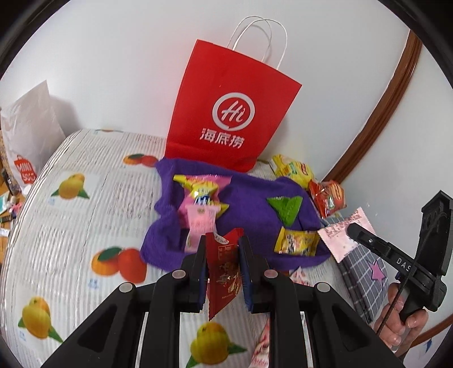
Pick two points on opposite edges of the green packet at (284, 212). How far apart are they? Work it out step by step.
Real size ≈ 6.7 cm
Opposite edges: (284, 196), (285, 227)
Size in pixels = √((285 - 284)² + (227 - 196)²) = 31 px
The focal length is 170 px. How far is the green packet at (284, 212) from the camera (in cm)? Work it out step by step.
Depth = focal length × real size / size in pixels = 170 × 6.7 / 31 = 36.7 cm
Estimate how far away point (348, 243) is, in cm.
17.8
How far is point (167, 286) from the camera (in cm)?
6.6
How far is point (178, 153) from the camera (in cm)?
36.8
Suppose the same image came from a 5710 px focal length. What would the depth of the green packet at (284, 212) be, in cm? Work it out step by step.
Depth = focal length × real size / size in pixels = 5710 × 6.7 / 31 = 1234.1 cm
